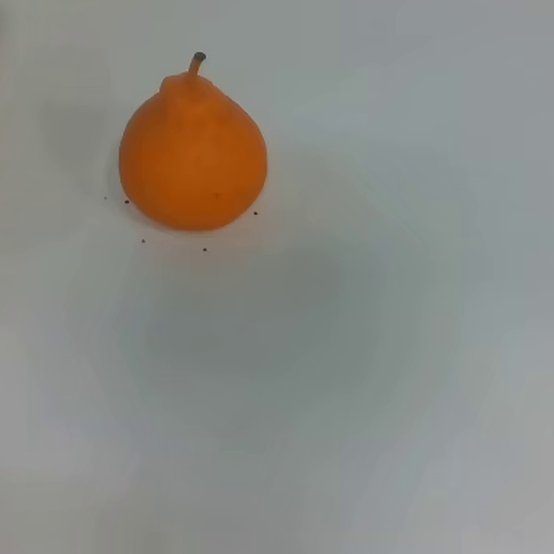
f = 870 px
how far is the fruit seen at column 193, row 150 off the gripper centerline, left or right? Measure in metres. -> 0.029 m left
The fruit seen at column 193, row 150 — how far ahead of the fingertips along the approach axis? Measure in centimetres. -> roughly 33.8 cm
